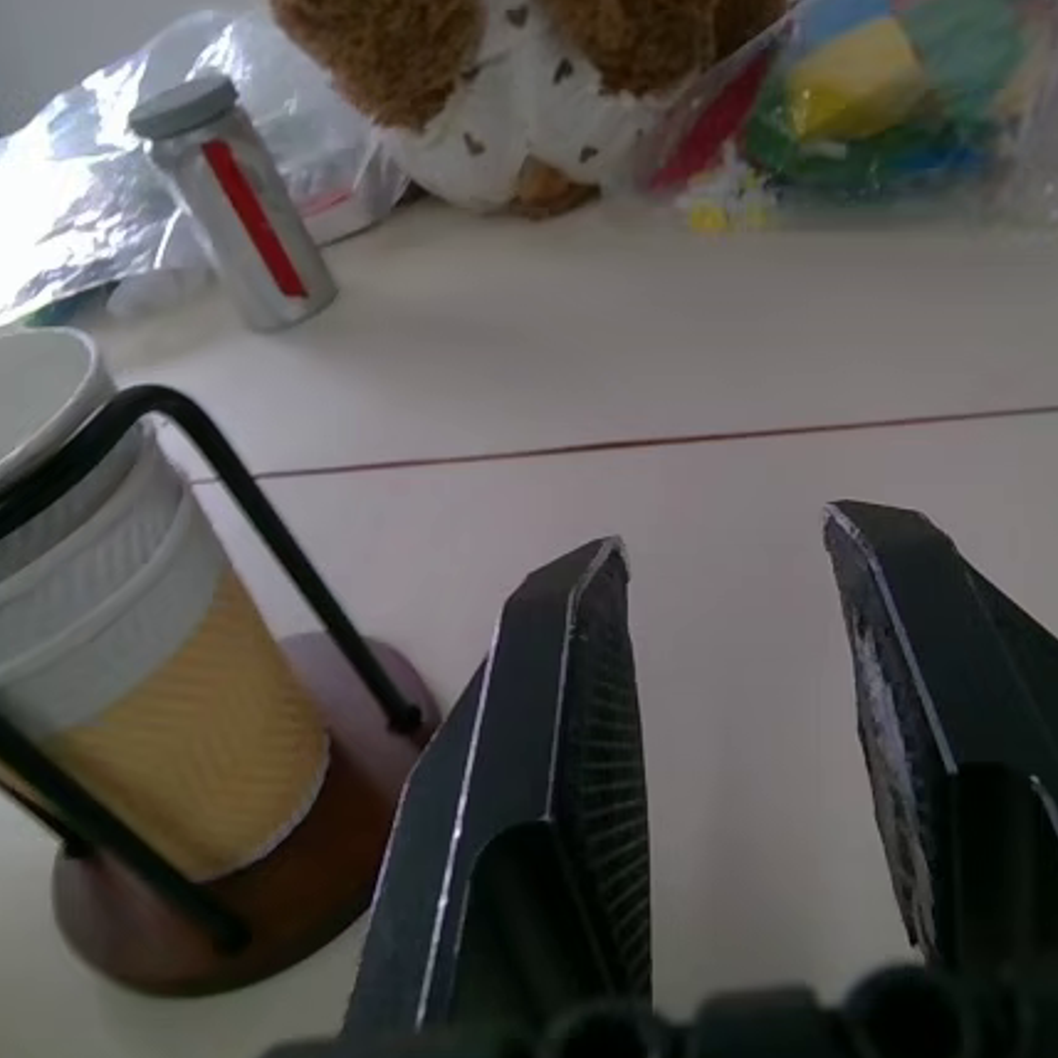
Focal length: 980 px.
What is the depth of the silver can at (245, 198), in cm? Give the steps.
Actual size ≈ 4.6 cm
Edges: (194, 226), (279, 180)
Size in the image = √((279 − 194)² + (226 − 180)²) = 97 px
Depth = focal length × actual size ÷ size in the image = 980 × 4.6 ÷ 97 = 46.5 cm
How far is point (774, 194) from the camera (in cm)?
42.5
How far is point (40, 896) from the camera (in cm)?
23.2
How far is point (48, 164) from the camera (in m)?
0.566
